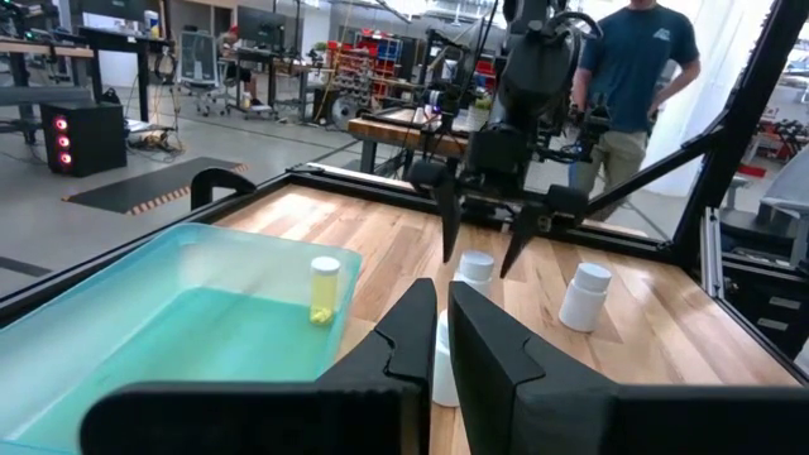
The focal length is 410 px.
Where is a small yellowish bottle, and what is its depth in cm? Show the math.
Pixel: (324, 264)
Edges: (323, 324), (325, 257)
Size in the image = sqrt((325 - 323)^2 + (324 - 257)^2) = 67 px
Actual size: about 6.7 cm
Distance = focal length * actual size / size in the image = 410 * 6.7 / 67 = 41.0 cm
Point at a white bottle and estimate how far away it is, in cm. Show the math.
Pixel: (585, 296)
Edges: (575, 328), (596, 264)
Size in the image = sqrt((596 - 575)^2 + (328 - 264)^2) = 67 px
Actual size: about 7.9 cm
Distance = focal length * actual size / size in the image = 410 * 7.9 / 67 = 48.3 cm
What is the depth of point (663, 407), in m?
0.036
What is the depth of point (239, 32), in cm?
483.3
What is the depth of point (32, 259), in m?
1.918
